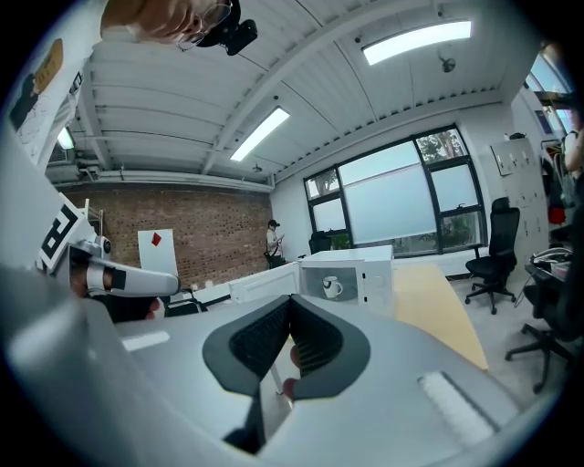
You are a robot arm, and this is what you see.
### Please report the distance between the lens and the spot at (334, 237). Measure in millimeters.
~3104 mm

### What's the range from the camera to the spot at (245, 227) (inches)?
~132.5 in

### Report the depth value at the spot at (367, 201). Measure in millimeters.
~2556 mm

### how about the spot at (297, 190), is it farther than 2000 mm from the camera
Yes

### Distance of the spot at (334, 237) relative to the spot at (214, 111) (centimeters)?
~320.2 cm

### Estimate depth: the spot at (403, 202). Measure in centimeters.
~209.2 cm

